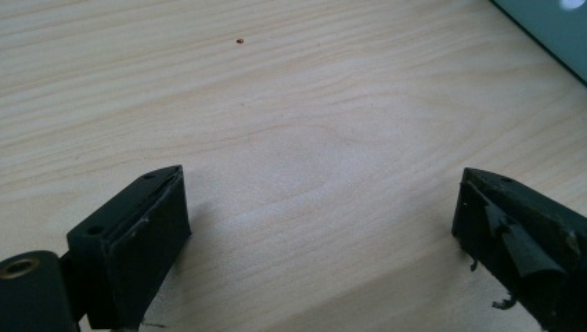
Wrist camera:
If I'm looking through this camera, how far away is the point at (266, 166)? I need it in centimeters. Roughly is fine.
13
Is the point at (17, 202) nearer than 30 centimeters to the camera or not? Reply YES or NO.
YES
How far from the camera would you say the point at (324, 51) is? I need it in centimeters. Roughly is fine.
16
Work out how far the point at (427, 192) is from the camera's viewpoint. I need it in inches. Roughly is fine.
5
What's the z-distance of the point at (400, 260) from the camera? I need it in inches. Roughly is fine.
4
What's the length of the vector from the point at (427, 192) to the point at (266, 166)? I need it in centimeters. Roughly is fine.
7
